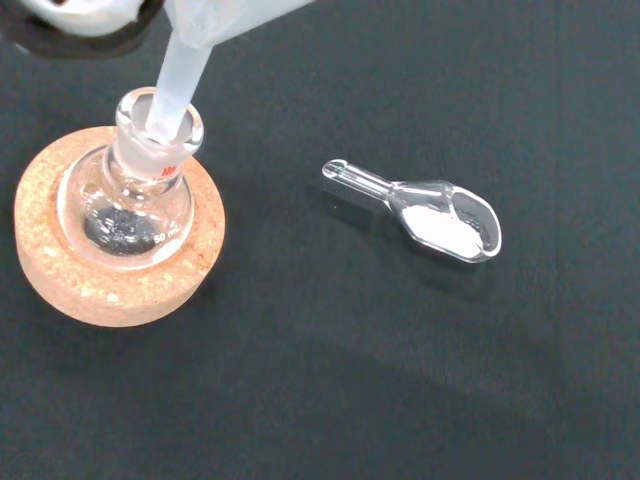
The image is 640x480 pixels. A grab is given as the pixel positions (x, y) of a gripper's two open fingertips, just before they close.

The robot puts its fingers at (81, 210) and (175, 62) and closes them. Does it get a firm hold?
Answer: Yes

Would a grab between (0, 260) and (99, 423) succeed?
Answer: No

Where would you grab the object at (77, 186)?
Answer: [[80, 65], [227, 204]]

